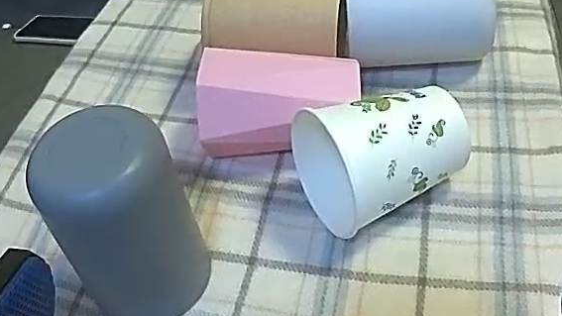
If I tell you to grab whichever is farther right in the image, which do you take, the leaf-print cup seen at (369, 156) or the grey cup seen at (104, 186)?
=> the leaf-print cup
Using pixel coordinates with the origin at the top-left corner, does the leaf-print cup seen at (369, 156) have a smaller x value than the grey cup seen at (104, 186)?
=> no
